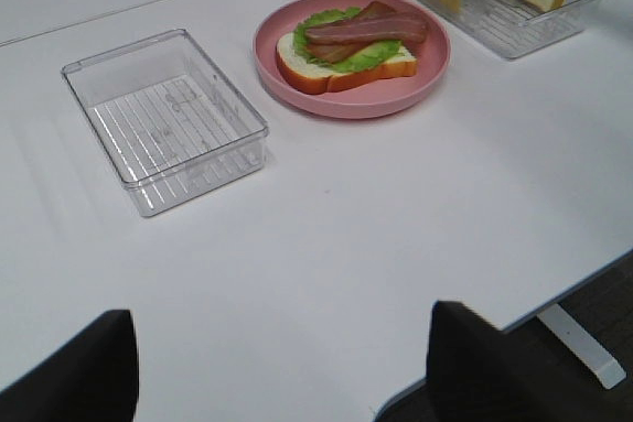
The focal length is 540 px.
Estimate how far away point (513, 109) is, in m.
0.552
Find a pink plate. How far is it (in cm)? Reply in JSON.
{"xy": [384, 97], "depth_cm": 56.3}
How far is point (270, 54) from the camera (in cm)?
60.7
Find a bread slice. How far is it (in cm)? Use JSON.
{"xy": [313, 78], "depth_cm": 55.6}
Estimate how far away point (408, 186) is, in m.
0.486
